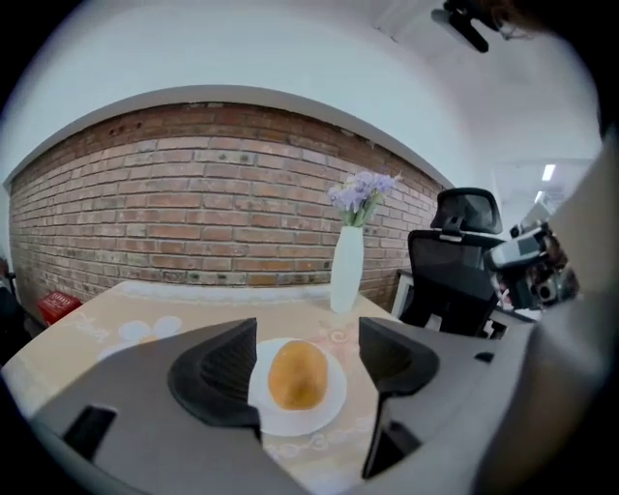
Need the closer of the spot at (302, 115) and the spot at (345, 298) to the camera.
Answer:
the spot at (345, 298)
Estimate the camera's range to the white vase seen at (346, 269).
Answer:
32.4cm
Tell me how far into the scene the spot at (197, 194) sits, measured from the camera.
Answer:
45.0cm
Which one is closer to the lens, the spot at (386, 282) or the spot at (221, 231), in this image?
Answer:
the spot at (221, 231)
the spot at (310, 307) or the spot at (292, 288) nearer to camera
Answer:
the spot at (310, 307)
